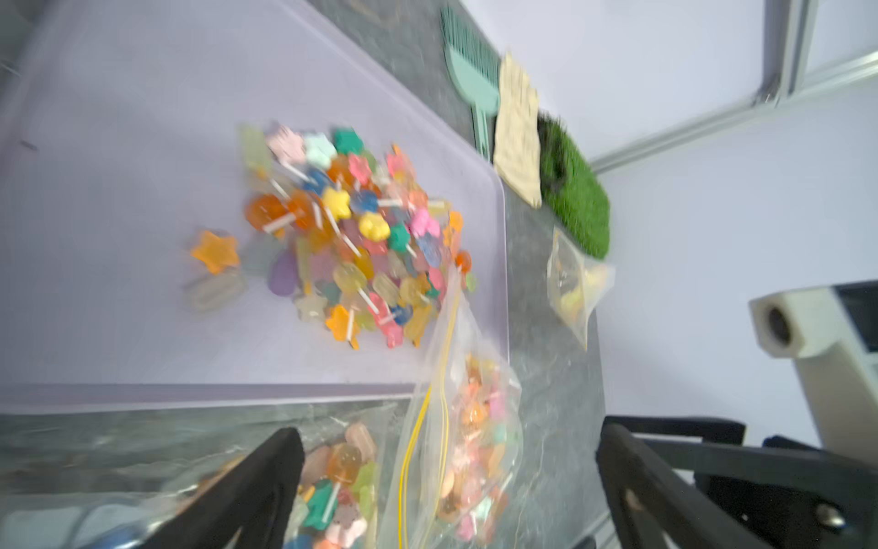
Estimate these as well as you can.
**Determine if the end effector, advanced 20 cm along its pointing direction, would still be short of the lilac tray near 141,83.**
no

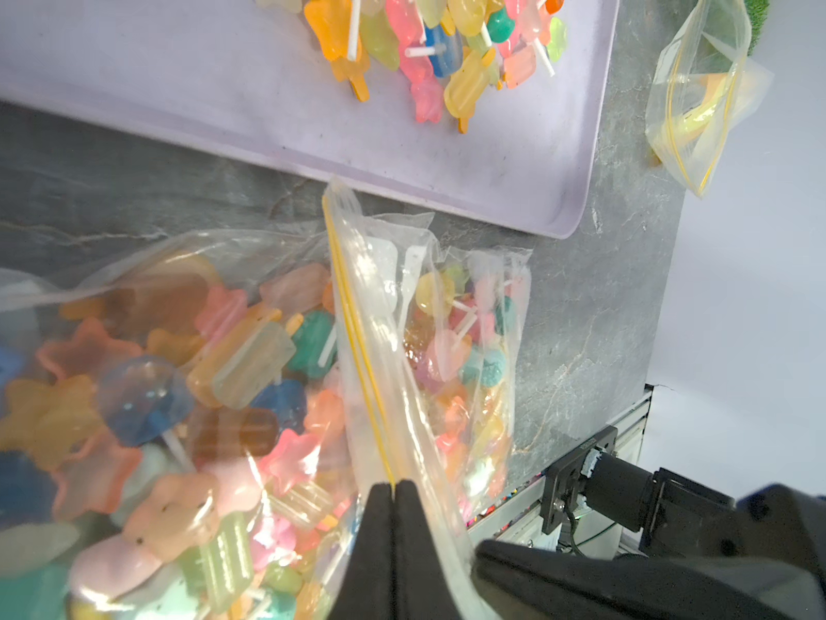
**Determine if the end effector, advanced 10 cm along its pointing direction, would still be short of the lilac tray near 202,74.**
no

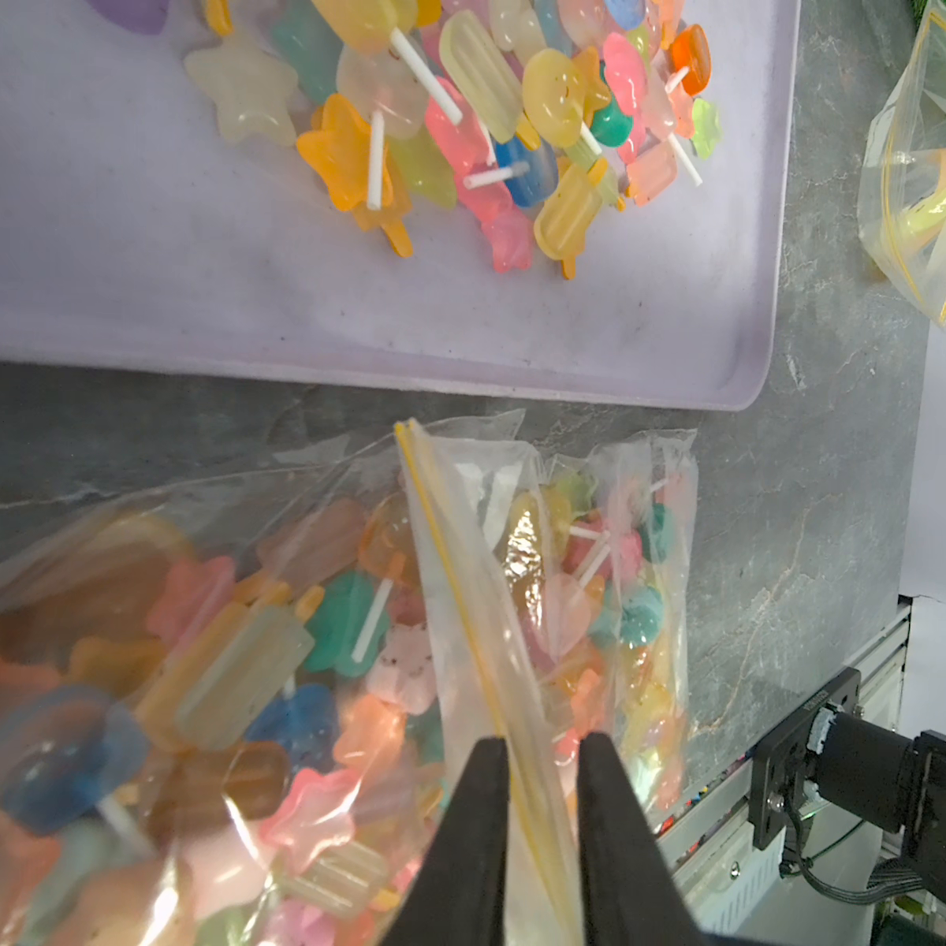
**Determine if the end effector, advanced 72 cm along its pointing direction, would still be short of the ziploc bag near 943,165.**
no

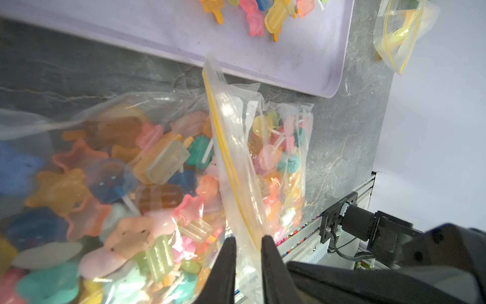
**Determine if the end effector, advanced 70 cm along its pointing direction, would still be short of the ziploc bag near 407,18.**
no

